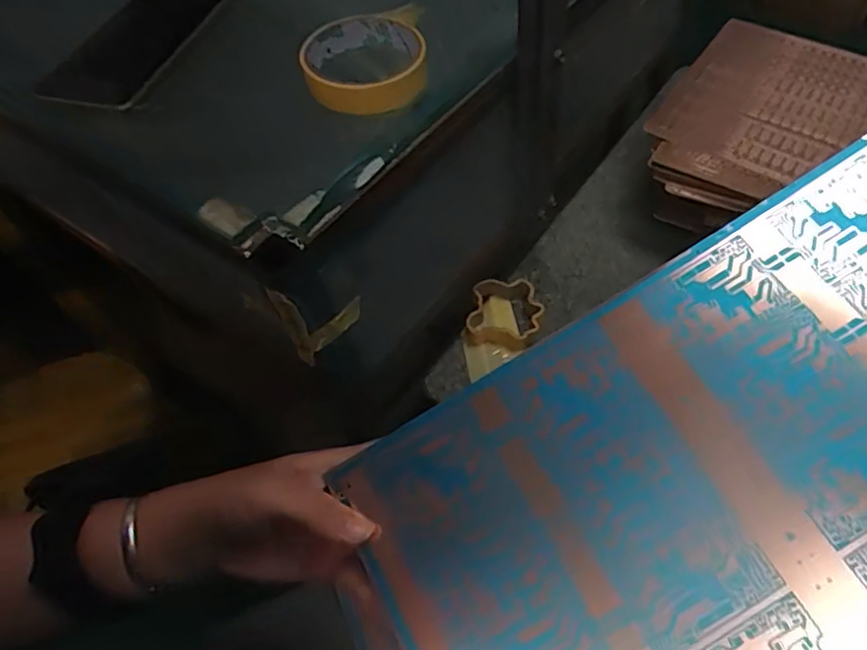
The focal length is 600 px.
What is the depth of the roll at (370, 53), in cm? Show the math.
Edge pixels: (298, 59), (426, 59)
Actual size ~ 9.1 cm
Size in pixels = 426 - 298 = 128 px
Depth = focal length * actual size / size in pixels = 600 * 9.1 / 128 = 42.7 cm
